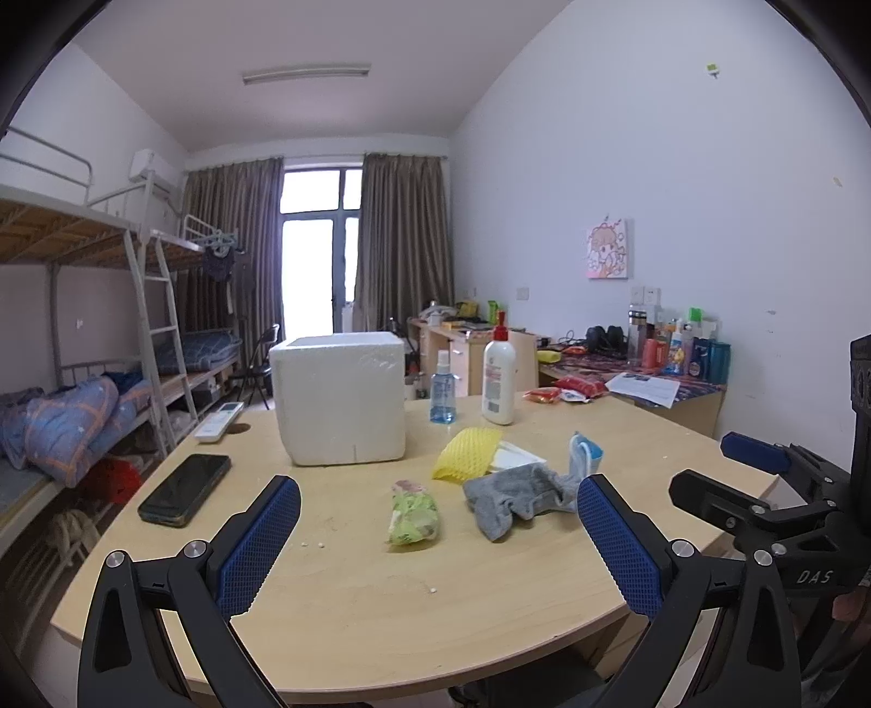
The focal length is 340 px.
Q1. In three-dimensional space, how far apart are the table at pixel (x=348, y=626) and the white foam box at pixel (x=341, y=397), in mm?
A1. About 275 millimeters apart.

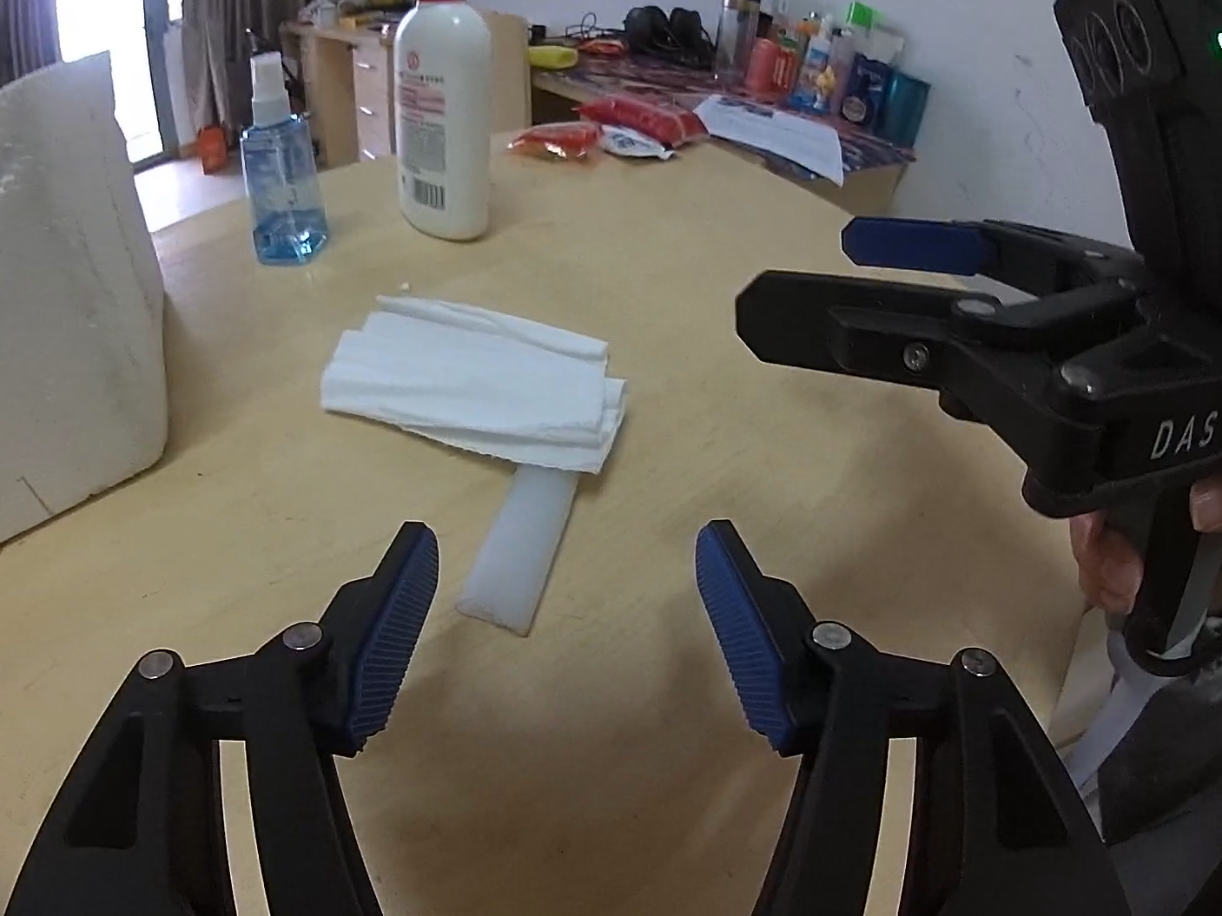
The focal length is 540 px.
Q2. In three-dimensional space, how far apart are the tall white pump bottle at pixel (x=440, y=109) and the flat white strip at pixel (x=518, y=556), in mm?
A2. About 228 millimeters apart.

